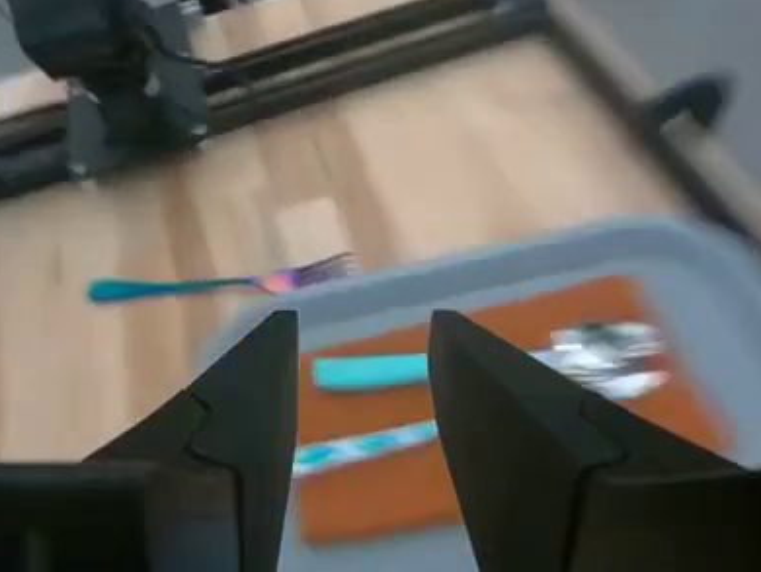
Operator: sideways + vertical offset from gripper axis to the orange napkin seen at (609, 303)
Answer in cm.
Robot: The gripper should go 17.8 centimetres to the right and 12.6 centimetres down.
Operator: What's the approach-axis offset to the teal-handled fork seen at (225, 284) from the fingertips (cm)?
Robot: Estimated 31.7 centimetres.
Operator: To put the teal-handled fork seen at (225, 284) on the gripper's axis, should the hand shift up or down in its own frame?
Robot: Shift down.
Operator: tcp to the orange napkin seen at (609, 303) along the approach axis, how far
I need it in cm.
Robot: Still 25.0 centimetres.
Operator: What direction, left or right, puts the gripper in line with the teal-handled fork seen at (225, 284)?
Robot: The teal-handled fork seen at (225, 284)? left.
